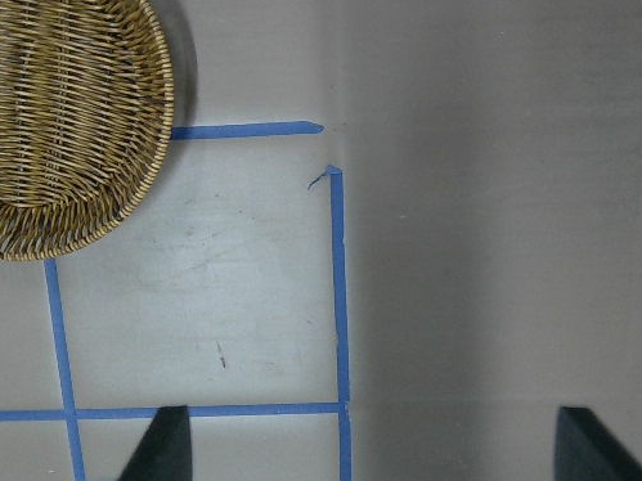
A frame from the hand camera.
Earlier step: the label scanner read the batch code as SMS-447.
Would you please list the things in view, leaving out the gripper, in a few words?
A wicker basket and strips of blue tape
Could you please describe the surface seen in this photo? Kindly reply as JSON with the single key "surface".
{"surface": "flat grey surface"}
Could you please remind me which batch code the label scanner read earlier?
The label scanner read the batch code SMS-447.
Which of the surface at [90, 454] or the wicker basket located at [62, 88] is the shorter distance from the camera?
The wicker basket located at [62, 88] is nearer.
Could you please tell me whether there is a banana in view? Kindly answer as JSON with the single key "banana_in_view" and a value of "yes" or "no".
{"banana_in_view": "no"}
